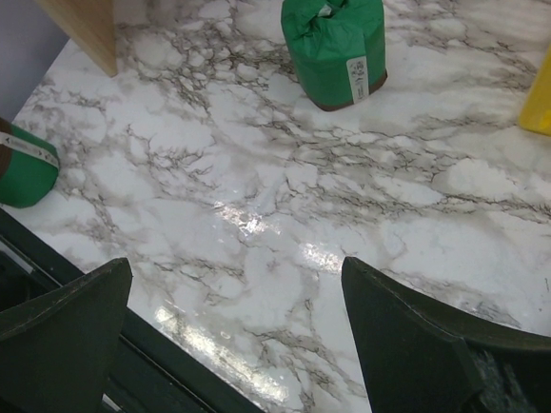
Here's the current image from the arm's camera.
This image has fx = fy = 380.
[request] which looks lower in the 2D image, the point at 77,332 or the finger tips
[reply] The point at 77,332.
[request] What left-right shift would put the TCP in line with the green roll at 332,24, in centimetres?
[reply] Right: 9.2 cm.
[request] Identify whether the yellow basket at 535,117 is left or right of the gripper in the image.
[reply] Right.
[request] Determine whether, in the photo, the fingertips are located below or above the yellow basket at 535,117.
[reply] Below.
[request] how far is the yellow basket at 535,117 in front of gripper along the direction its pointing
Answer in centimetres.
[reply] 23.4 cm.
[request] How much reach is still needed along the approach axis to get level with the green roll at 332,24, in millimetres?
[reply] 303 mm.
